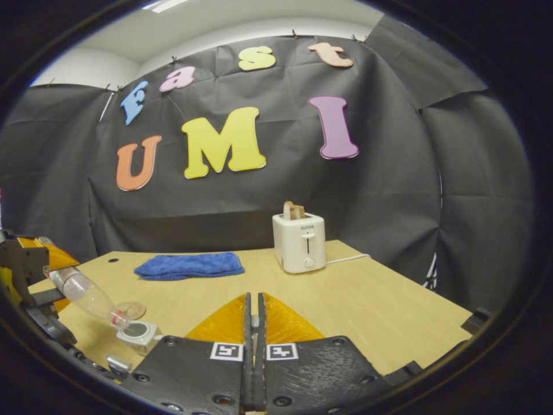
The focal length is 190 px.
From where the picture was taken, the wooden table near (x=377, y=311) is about 25 centimeters away.
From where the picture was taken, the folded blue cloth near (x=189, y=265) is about 52 centimeters away.
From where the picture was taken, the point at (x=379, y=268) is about 43 centimeters away.
